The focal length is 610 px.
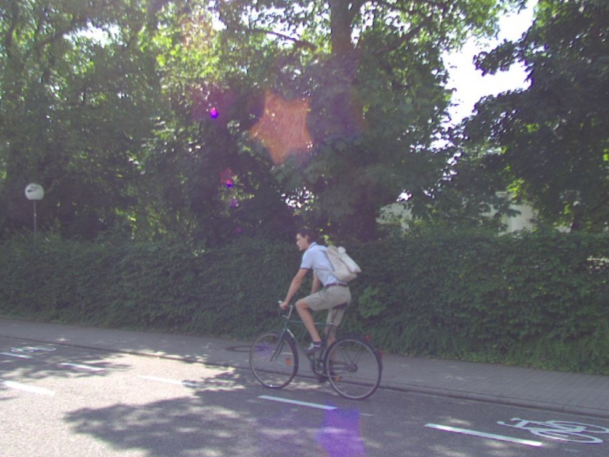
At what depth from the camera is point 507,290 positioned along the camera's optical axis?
360 inches

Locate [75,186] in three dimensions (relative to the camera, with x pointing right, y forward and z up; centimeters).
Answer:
(-830, 2155, 149)

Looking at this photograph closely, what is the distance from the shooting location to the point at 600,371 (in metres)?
8.39

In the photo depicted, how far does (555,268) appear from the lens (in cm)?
909

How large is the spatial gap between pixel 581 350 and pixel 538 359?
0.55 m

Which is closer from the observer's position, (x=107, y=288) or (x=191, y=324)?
(x=191, y=324)

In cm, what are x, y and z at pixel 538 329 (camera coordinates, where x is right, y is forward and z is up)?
(325, 897, -139)

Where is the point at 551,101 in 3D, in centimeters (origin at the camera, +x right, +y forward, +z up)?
(396, 1056, 199)

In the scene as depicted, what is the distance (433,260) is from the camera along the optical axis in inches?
389

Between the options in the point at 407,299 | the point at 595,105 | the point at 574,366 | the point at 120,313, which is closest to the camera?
the point at 574,366

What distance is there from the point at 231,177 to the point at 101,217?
1362 cm

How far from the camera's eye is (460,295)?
9532 millimetres

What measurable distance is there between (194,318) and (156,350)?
2.25 metres

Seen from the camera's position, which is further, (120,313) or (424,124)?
(120,313)

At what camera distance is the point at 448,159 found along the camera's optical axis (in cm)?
1039

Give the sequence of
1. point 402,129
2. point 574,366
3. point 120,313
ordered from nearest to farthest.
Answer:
point 574,366
point 402,129
point 120,313

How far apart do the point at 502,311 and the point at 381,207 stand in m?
3.34

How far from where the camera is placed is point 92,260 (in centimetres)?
1467

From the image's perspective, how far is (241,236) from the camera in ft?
45.4

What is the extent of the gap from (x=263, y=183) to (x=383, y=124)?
4872 mm

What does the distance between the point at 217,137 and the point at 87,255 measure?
5559 millimetres

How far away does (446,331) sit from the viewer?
9.80 m

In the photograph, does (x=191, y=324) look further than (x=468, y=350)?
Yes
